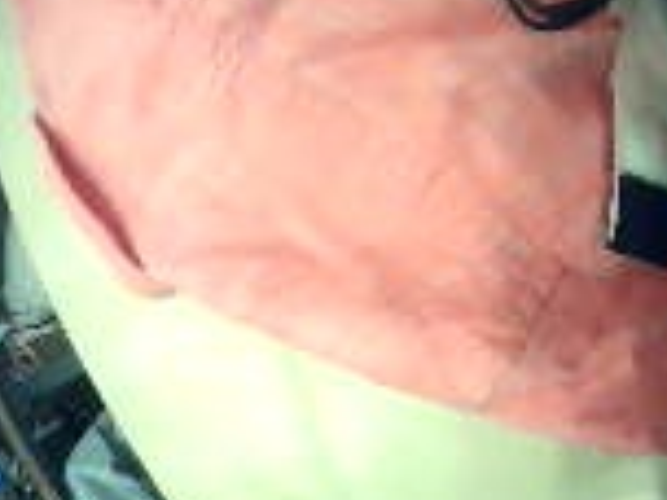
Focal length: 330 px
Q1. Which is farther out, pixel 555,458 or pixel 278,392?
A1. I think pixel 278,392.

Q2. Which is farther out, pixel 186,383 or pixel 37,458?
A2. I think pixel 37,458.

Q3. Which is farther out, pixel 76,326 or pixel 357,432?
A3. I think pixel 76,326.

